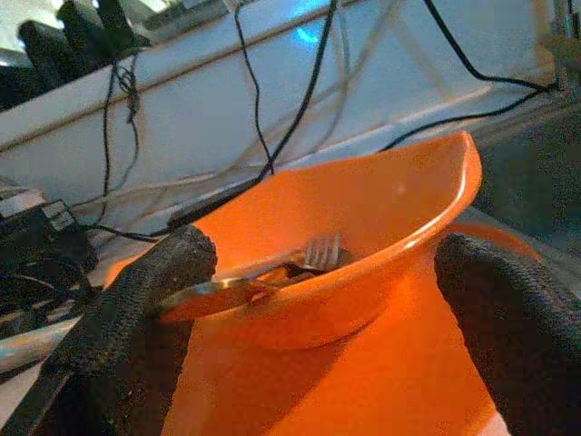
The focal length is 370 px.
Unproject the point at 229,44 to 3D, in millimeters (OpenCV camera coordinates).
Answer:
(-80, -213, 450)

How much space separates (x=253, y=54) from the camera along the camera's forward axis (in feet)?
1.500

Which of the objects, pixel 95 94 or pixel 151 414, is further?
pixel 95 94

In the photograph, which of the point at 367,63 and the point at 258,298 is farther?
the point at 367,63

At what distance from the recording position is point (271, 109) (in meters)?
0.476

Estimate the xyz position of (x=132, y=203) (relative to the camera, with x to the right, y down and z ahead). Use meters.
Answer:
(-0.232, -0.021, 0.527)

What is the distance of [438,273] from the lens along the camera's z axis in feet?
0.328

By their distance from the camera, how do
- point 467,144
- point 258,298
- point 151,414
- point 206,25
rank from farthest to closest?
point 206,25
point 467,144
point 258,298
point 151,414

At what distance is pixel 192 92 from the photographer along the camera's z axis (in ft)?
1.557

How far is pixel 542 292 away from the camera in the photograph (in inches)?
2.57

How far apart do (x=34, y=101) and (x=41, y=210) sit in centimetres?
14.5

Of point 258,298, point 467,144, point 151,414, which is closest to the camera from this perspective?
point 151,414

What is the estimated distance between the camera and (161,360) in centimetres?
7.2

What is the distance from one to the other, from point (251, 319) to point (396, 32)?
453mm

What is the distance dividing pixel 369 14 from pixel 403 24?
0.045m

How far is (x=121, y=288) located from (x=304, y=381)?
4.81 inches

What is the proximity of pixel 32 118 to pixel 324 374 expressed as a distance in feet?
1.730

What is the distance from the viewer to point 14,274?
1.403ft

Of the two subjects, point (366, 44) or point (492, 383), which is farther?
point (366, 44)

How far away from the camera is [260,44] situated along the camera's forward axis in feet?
1.490

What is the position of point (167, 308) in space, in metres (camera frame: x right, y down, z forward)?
(-0.025, 0.018, 0.072)

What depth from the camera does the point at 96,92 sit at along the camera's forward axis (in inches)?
18.57

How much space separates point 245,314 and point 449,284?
0.055 metres
